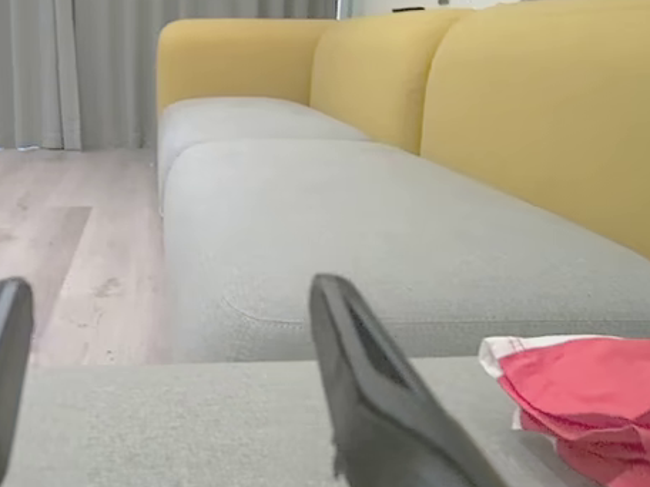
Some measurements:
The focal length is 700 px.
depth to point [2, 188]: 8.4 ft.
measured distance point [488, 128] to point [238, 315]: 3.0 ft.
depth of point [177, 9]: 11.7 ft.
